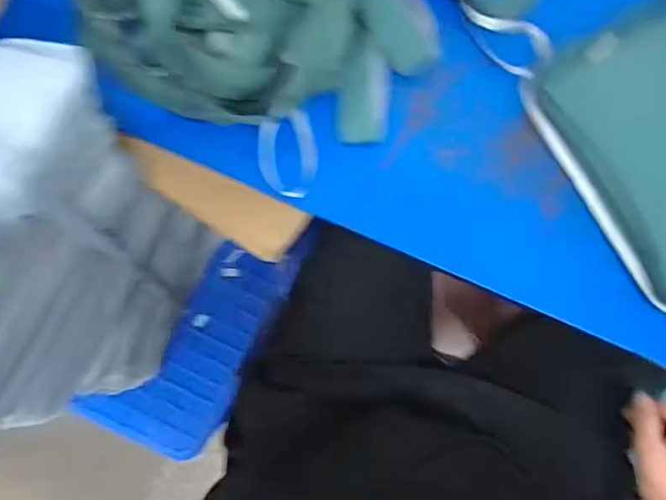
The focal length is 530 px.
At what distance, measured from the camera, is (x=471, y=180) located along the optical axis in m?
0.538

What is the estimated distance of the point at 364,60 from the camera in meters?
0.523

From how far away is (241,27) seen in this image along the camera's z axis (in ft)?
1.586

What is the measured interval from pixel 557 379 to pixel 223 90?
498mm

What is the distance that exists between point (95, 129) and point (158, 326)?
0.342 metres

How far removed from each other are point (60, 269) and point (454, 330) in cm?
42.8

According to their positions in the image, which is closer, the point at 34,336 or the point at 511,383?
the point at 34,336

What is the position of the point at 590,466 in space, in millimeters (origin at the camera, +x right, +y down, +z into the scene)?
(251, 210, 495)

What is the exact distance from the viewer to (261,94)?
0.523 metres

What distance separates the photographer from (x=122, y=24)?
0.514 metres

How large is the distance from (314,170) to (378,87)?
0.105m

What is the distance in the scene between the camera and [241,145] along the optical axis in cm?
53.9

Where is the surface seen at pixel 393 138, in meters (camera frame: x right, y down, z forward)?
(0.063, -0.115, 0.541)

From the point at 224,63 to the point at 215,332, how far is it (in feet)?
1.539

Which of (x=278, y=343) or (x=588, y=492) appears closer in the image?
(x=588, y=492)

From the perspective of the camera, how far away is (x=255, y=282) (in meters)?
0.846

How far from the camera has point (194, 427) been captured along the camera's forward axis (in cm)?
82.5

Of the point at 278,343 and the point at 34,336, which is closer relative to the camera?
the point at 34,336

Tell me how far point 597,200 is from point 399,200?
0.200 metres

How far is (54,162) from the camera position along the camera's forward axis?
1.427 ft

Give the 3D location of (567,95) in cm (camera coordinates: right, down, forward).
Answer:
(24.2, -16.0, 52.9)
